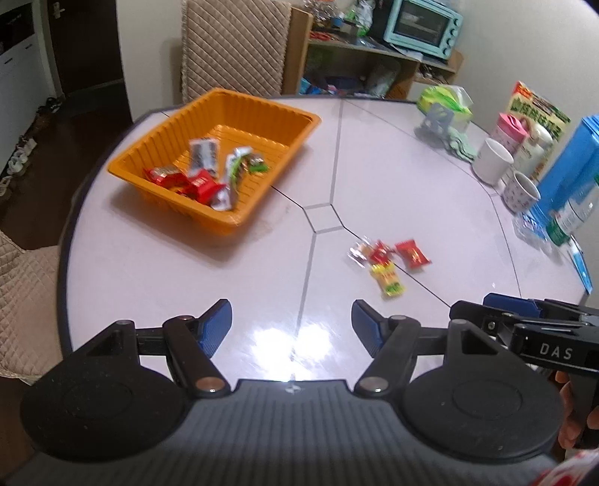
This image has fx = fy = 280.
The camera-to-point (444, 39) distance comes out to 1.011 metres.
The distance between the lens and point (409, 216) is 0.424 metres.
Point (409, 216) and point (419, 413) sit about 0.417 metres from each other.
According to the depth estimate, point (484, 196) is 0.505 metres from the camera.
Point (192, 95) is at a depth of 1.014 metres.
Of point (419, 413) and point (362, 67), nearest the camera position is point (419, 413).
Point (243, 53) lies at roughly 0.952 metres from the camera.
